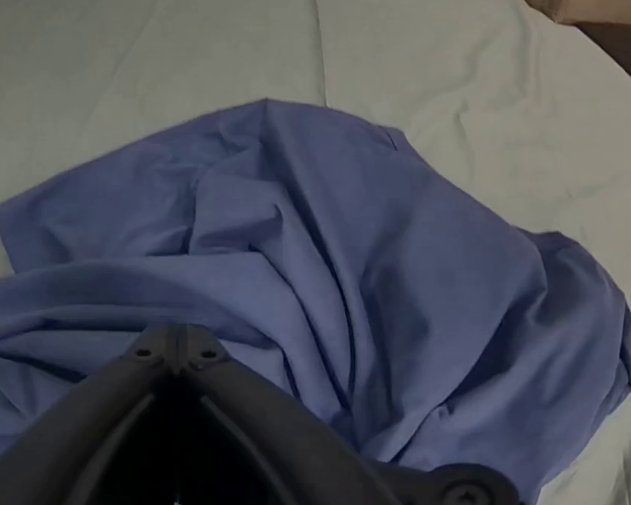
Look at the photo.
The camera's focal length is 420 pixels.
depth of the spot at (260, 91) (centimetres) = 37.0
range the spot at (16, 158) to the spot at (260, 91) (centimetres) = 23.6
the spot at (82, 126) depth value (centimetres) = 32.8
